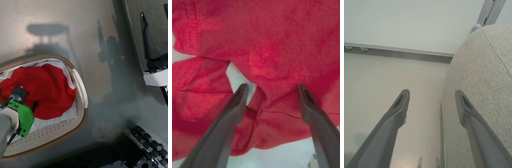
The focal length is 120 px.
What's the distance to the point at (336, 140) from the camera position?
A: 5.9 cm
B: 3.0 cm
A
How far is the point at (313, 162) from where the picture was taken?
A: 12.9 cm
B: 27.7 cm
A
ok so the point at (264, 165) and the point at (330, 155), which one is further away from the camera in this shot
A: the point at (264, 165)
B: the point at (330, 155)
A
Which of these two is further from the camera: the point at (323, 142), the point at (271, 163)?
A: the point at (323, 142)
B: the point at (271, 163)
B
